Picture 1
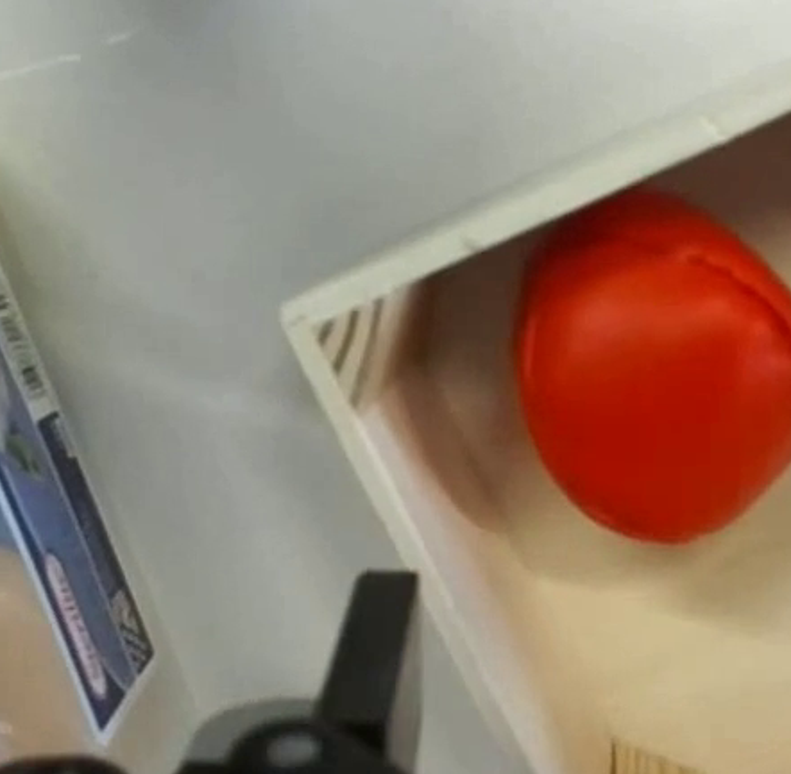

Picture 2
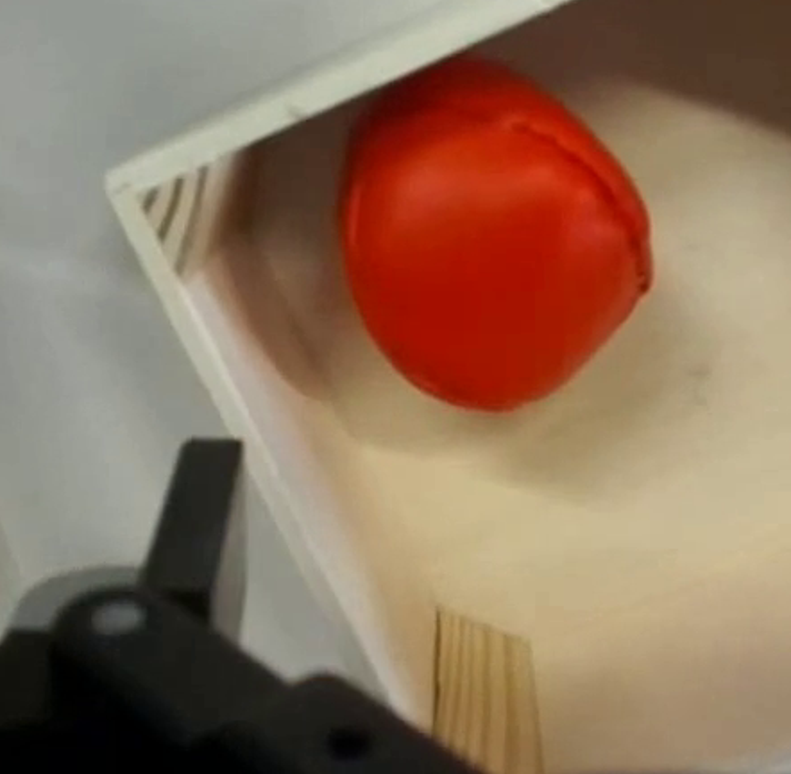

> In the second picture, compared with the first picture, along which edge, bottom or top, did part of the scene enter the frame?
bottom
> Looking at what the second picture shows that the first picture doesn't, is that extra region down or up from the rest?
down
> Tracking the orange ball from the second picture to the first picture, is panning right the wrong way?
no
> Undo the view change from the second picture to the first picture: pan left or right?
right
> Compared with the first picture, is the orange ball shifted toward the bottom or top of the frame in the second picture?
top
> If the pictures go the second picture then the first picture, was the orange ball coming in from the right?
no
